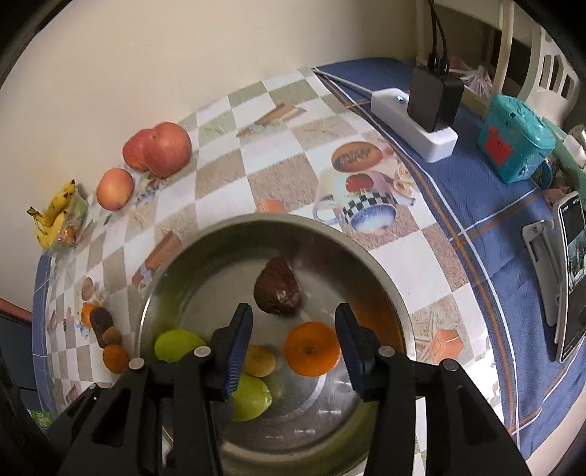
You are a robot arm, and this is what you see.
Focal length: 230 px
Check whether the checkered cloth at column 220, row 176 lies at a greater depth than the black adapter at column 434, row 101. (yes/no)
Yes.
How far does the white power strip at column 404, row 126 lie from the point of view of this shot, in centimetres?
19.8 cm.
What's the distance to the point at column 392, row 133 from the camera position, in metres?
0.220 m.
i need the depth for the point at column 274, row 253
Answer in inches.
7.5 in.
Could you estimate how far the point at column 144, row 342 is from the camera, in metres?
0.166 m.
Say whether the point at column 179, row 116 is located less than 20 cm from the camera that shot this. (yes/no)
No.
